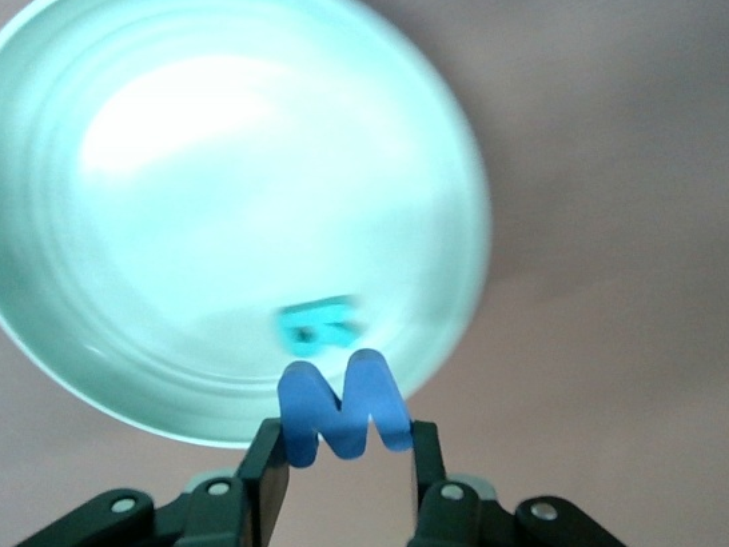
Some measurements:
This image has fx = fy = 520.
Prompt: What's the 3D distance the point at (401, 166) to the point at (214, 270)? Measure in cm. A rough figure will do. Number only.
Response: 9

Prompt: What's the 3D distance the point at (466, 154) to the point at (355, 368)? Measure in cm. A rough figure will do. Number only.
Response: 11

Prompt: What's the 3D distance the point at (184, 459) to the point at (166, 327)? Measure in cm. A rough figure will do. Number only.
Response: 9

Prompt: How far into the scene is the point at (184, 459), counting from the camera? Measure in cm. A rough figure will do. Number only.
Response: 29

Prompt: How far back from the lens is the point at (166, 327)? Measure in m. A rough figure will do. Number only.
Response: 0.24

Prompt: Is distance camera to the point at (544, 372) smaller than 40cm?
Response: yes

